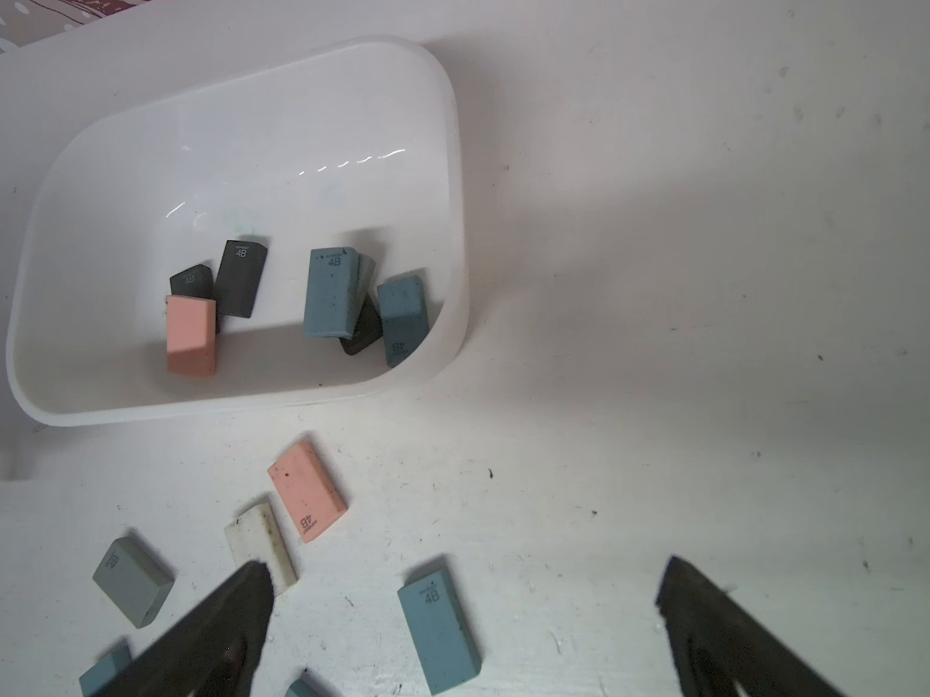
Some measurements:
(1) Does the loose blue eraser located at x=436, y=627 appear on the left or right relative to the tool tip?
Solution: left
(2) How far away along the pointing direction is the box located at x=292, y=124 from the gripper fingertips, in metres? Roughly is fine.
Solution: 0.20
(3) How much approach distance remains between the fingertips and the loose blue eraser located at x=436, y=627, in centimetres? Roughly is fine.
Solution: 5
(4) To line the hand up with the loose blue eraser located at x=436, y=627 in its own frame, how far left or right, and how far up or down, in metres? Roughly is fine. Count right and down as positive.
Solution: (-0.01, 0.10)
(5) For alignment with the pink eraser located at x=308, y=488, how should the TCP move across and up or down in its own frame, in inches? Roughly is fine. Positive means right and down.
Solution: (-3, 3)
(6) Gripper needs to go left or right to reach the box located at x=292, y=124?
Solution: left
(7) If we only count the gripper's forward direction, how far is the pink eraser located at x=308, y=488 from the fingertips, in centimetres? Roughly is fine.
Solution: 10
